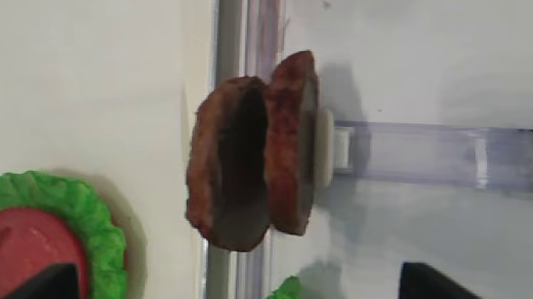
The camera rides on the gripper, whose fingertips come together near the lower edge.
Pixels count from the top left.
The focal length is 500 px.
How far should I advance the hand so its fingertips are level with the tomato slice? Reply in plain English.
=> About 0.175 m along the axis.
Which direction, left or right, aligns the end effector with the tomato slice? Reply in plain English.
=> Left, I think.
